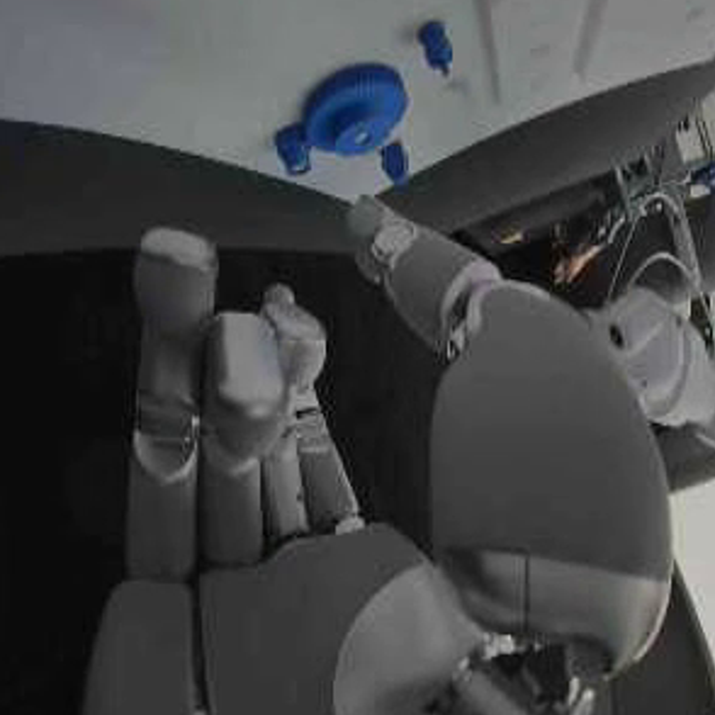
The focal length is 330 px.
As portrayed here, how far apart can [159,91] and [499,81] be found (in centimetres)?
19.4

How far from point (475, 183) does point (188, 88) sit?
383 millimetres

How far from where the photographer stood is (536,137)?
0.945 ft

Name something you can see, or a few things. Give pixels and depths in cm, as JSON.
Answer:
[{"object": "gear", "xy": [356, 110], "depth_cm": 15.2}]

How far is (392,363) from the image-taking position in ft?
4.72

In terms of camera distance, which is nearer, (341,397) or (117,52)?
(117,52)

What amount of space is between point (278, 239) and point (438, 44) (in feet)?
0.95

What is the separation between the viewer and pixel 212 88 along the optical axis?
120 millimetres

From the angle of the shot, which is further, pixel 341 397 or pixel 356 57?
pixel 341 397

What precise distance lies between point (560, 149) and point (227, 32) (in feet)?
1.33

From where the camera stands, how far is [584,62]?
151mm

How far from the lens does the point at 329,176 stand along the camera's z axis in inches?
9.93

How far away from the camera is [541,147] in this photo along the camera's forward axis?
0.32 metres

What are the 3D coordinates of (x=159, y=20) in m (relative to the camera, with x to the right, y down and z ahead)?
(-0.069, -0.092, 0.077)

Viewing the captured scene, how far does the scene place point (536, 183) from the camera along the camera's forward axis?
1.564 feet

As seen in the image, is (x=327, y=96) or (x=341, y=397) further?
(x=341, y=397)

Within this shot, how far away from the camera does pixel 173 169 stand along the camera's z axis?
17.0 cm

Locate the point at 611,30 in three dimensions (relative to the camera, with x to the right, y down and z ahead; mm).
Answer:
(150, -153, 118)
